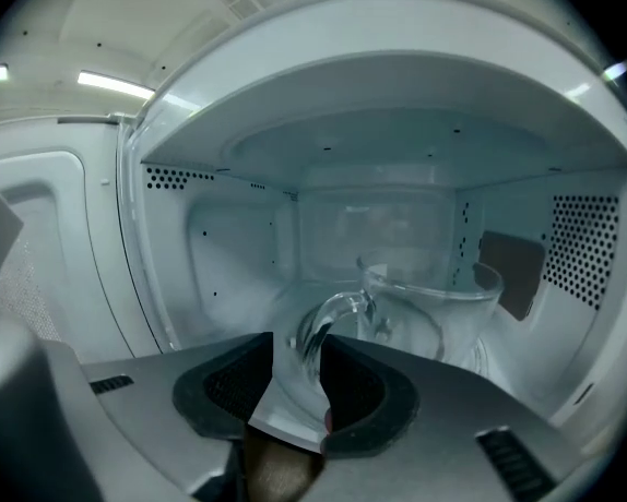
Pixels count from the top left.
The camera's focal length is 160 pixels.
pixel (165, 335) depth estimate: 0.089 m
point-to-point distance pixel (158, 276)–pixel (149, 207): 0.049 m
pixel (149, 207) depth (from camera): 0.079 m
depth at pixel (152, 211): 0.082 m
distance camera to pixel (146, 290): 0.077 m
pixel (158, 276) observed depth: 0.088 m
